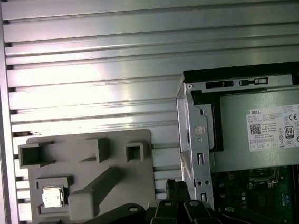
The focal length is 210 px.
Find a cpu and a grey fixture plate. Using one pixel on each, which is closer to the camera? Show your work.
Cpu: at (52, 196), depth ≈ 34.9 cm
Grey fixture plate: at (105, 174), depth ≈ 31.0 cm
Compare the depths: 31.0 < 34.9
Answer: grey fixture plate
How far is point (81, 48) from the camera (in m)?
0.367
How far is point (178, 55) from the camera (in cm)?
36.6
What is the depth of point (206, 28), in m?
0.364
